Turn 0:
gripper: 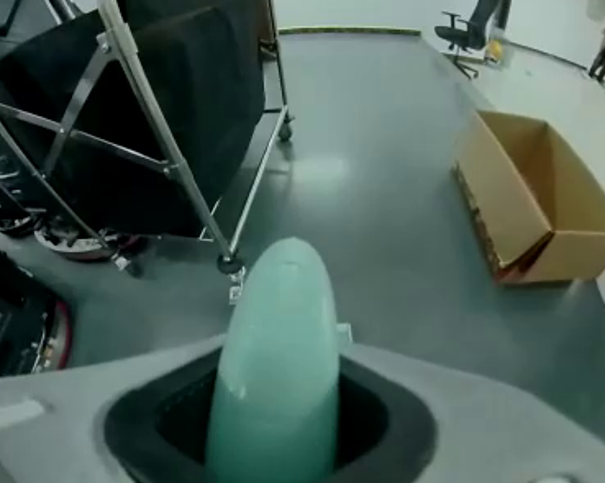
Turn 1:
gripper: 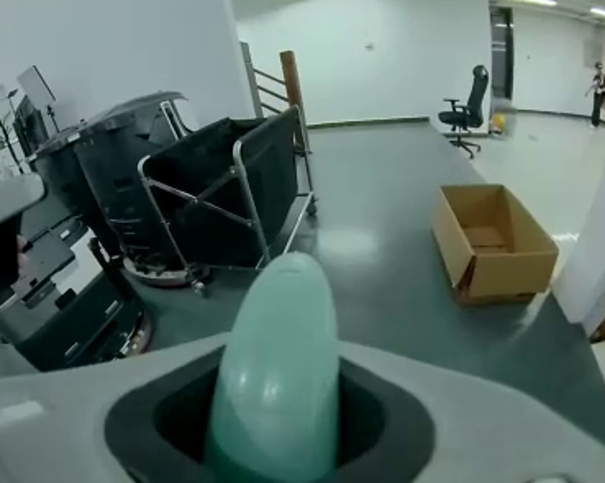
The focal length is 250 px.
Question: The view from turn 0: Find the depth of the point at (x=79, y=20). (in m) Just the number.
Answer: 0.183

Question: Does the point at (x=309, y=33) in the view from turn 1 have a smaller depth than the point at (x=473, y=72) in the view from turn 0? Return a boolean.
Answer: False

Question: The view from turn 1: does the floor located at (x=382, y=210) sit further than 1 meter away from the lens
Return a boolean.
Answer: True

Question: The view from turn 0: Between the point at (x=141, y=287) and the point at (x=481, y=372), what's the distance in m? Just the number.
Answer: 1.125

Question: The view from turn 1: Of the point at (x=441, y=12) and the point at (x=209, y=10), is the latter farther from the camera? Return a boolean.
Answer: False

